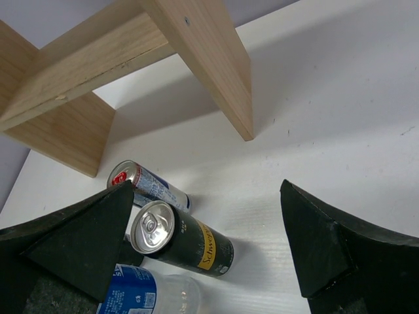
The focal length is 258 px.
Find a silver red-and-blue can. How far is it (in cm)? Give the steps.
Position in the image: (147, 186)
Edges: (141, 206), (159, 177)
Size in the image = √((159 - 141)² + (206 - 177)²) = 34 px
Actual size ≈ 4.7 cm
Depth = focal length · actual size / size in the image = 258 · 4.7 / 34 = 35.7 cm
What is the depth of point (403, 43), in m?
0.38
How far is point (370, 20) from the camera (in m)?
0.42
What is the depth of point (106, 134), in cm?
64.2
